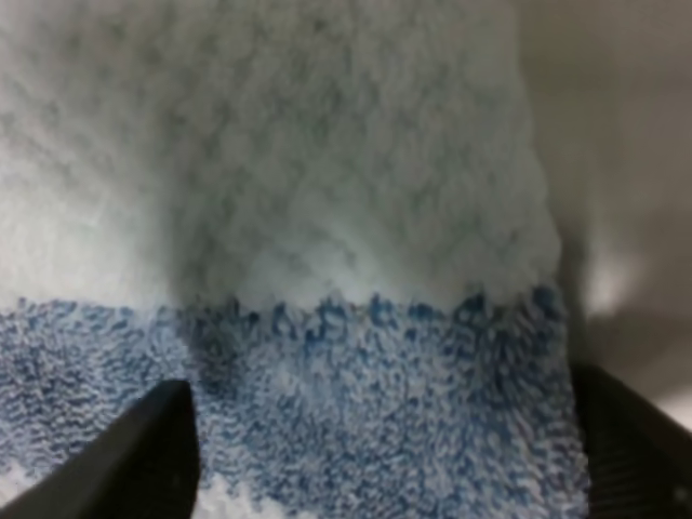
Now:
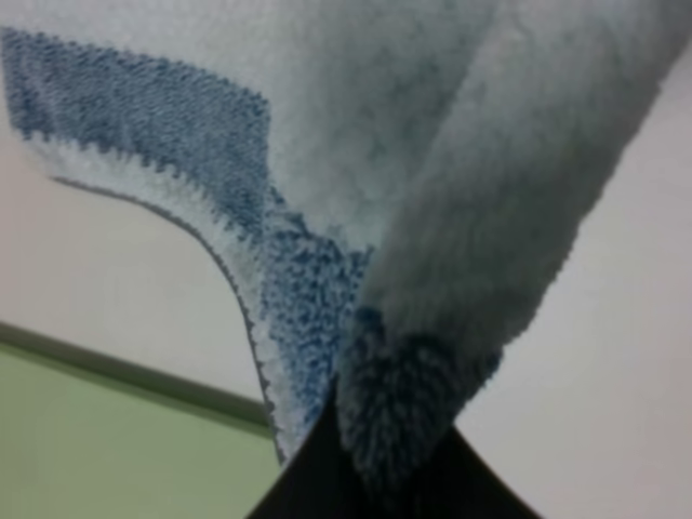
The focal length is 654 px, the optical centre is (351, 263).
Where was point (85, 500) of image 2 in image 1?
out of view
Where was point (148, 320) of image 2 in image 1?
out of view
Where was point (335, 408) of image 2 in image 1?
on the gripper
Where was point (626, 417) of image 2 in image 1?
out of view
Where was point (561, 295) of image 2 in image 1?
out of view
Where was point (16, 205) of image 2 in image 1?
out of view
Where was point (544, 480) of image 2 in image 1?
out of view
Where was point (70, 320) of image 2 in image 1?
out of view
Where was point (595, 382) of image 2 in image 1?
out of view
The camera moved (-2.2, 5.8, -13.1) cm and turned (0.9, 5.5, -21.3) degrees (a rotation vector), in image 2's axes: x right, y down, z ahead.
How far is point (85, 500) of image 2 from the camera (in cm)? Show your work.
Same point in image 1: out of view, so can't triangulate
Depth ≈ 44.1 cm
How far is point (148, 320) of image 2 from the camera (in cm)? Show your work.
Same point in image 1: out of view, so can't triangulate
Depth ≈ 34.7 cm
